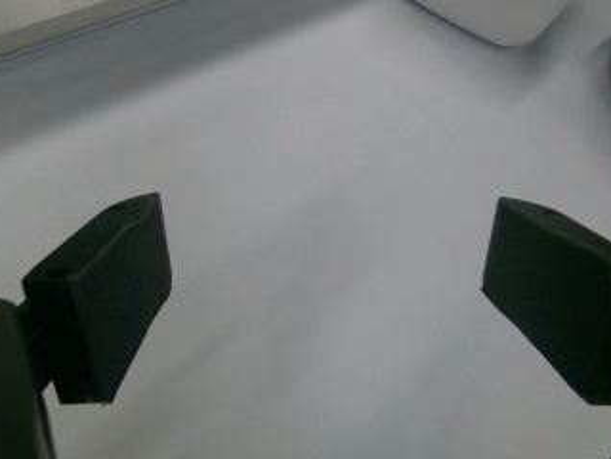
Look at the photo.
Depth comparison between the point at <310, 39> and the point at <491, 415>: which is farther?
The point at <310, 39>.

Depth comparison between the point at <235, 54> and the point at <21, 132>: which is farther?
The point at <235, 54>.

please estimate depth for the point at <340, 364>
16.2 cm.

i need the depth for the point at <421, 337>
17.3 cm.

distance the point at <235, 54> and the point at <21, 132>
10.9 cm.

Find the depth of the point at <440, 371>.
16.9 cm.

